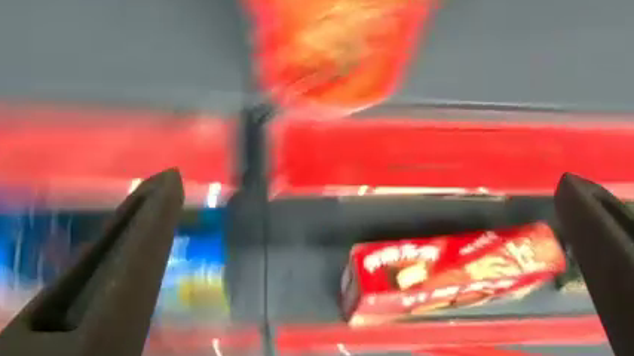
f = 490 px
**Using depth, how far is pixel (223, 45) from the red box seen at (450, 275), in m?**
0.354 meters.

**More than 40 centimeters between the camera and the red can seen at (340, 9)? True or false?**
False.

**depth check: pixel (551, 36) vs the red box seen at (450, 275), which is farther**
The red box seen at (450, 275).

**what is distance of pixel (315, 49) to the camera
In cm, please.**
19.6 centimeters.

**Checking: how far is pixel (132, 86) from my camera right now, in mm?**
230 millimeters.

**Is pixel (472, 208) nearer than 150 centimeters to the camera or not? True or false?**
True.

